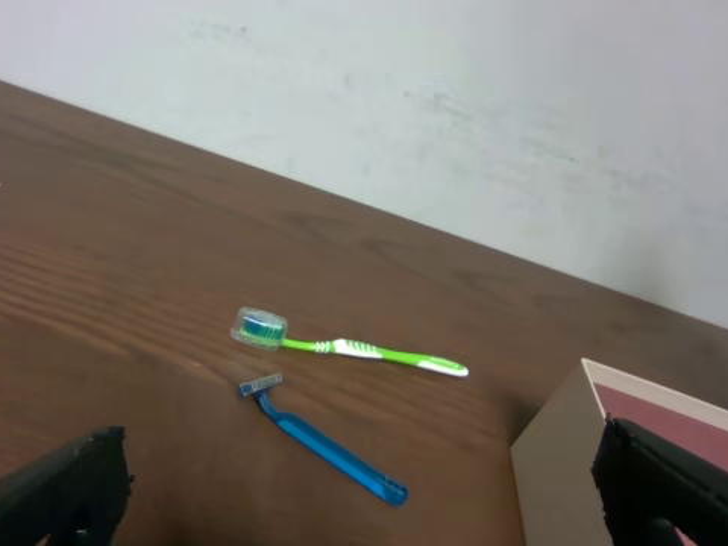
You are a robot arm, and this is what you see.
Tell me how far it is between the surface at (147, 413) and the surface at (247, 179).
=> 340 mm
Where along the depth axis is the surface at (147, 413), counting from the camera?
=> 274 mm
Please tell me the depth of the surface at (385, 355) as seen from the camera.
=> 381 mm
